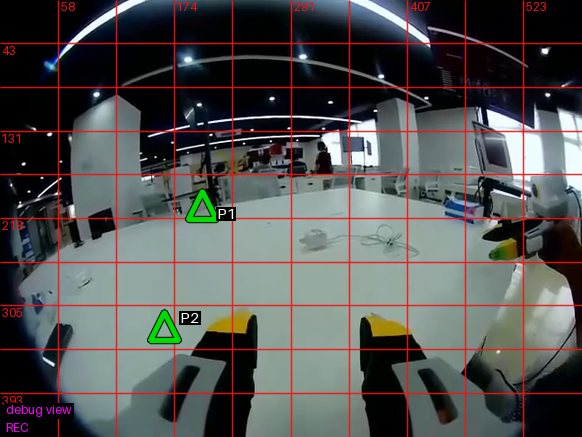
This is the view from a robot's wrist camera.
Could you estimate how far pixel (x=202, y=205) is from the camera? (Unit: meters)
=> 2.171 m
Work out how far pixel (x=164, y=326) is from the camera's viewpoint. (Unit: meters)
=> 0.189 m
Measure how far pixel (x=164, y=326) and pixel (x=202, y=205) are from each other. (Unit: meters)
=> 2.283 m
